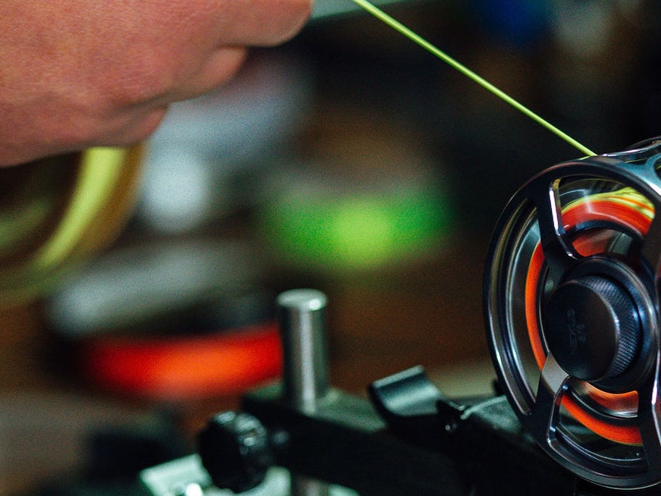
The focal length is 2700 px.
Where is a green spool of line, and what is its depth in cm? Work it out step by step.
Location: (353, 217)
Endpoints: (258, 221), (450, 214)
Size in the image = √((450 - 258)² + (221 - 214)²) = 192 px
Physical size ≈ 11.7 cm
Depth = focal length · physical size / size in the image = 2700 · 11.7 / 192 = 164.5 cm
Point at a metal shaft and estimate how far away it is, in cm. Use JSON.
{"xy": [305, 490], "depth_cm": 84.0}
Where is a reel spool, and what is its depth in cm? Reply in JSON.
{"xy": [659, 308], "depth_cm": 70.7}
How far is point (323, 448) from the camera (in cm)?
82.4
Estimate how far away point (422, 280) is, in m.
1.47
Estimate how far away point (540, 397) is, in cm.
73.3
